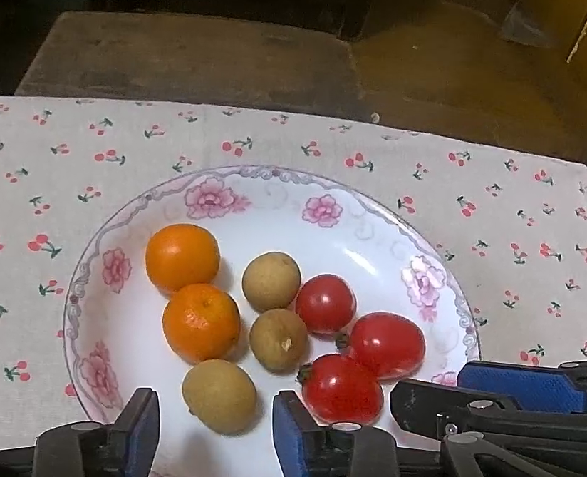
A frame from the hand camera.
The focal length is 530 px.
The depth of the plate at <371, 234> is 11.2 inches.
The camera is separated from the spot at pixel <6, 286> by 9.3 inches.
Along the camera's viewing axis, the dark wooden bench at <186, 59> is 16.4 inches out.
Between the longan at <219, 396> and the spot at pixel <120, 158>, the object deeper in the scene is the spot at pixel <120, 158>.
